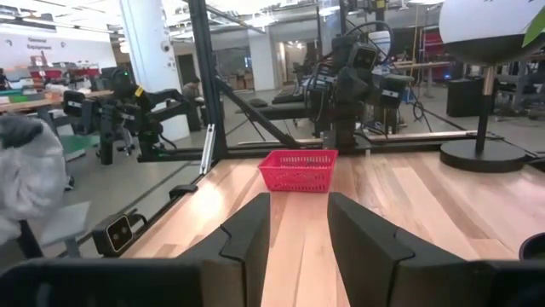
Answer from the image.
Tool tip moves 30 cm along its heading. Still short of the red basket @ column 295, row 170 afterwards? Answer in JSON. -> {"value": true}
